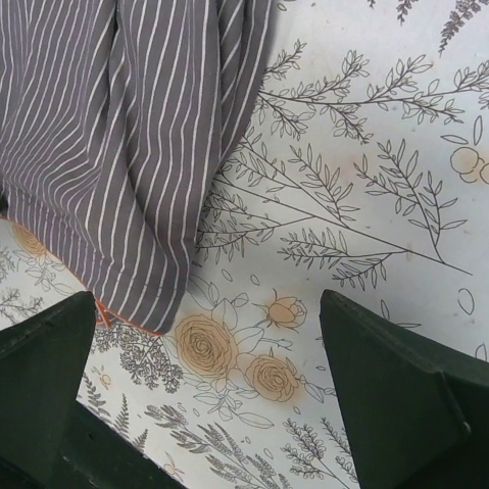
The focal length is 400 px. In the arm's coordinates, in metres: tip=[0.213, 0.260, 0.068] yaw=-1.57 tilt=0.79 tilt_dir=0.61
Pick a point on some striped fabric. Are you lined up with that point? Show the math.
Striped fabric: pixel (125, 96)
Going straight down, the gripper lands at: (263, 265)
Offset right in the picture ≈ -0.059 m
Offset up in the picture ≈ 0.078 m
Picture right, in the arm's axes = (cos(yaw), sin(yaw)) = (cos(-1.57), sin(-1.57)) = (0.001, -1.000)
Picture up, in the arm's axes = (-sin(yaw), cos(yaw)) = (1.000, 0.001)
Move = offset right × picture right + offset up × picture up = -0.059 × (0.001, -1.000) + 0.078 × (1.000, 0.001) = (0.078, 0.059) m
Target = tip + move = (0.213, 0.260) + (0.078, 0.059) = (0.291, 0.319) m
Length of the move = √(0.078² + 0.059²) = 0.098 m
Lined up (within 0.02 m)? 0.098 ≥ 0.02, so no
